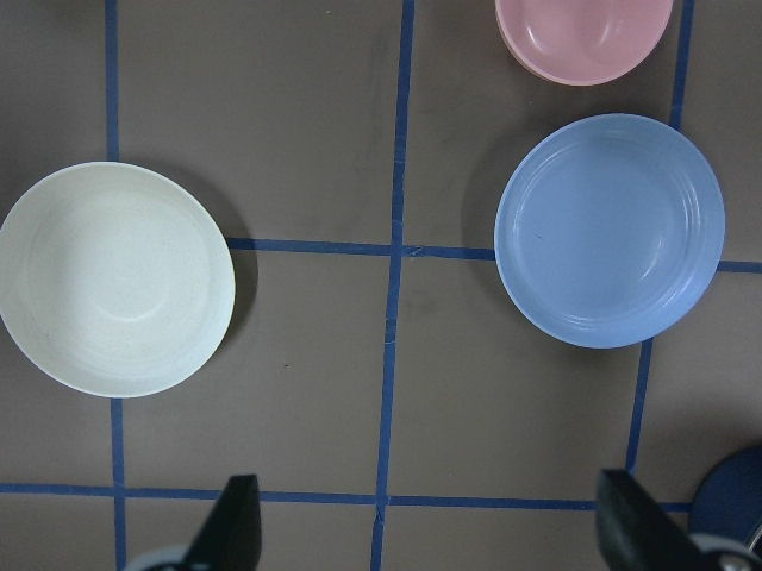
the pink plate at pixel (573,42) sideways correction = 6 inches to the right
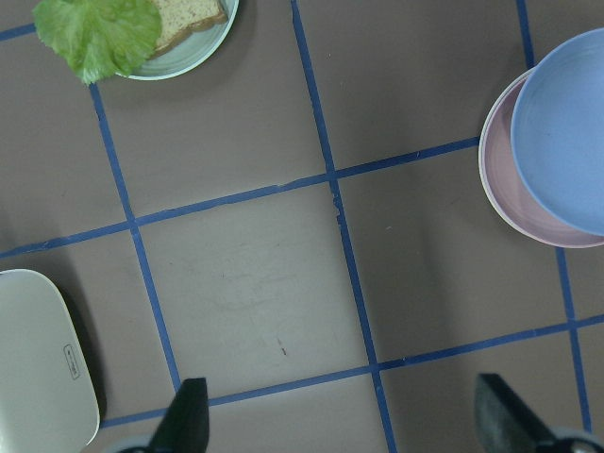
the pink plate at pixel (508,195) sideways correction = 8 inches to the right
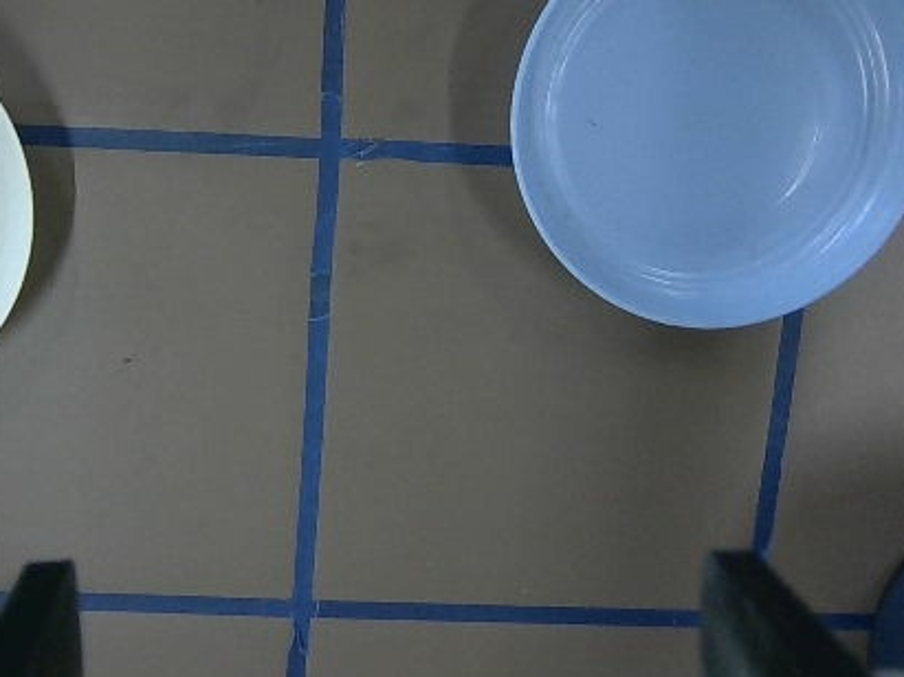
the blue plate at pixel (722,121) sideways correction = 7 inches to the right
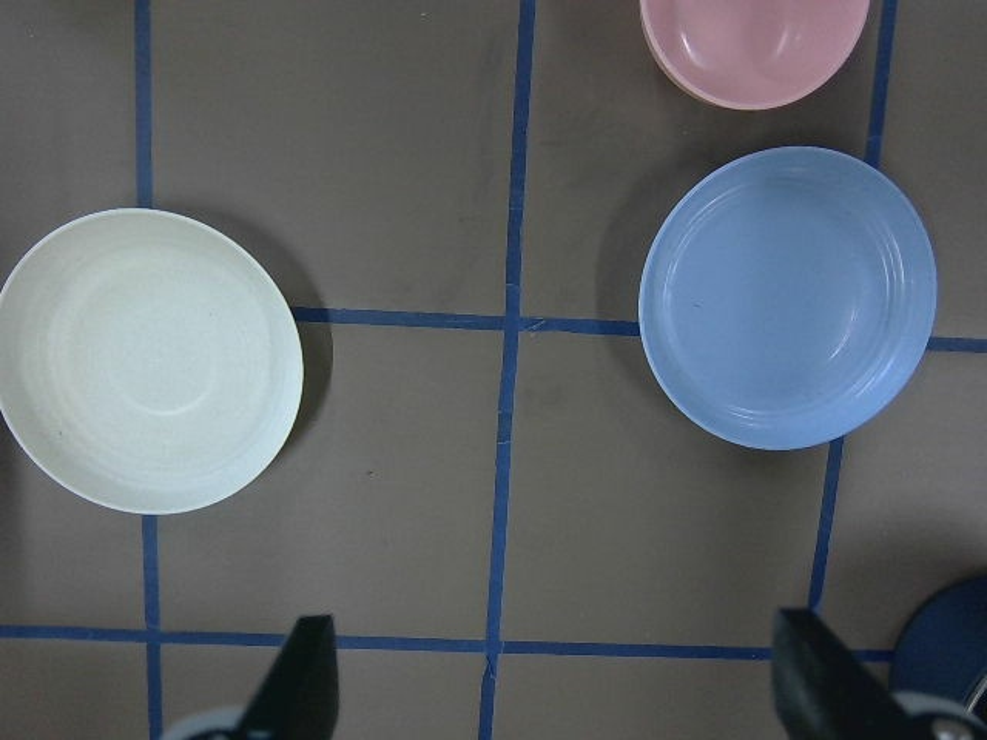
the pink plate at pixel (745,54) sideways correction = 6 inches to the right
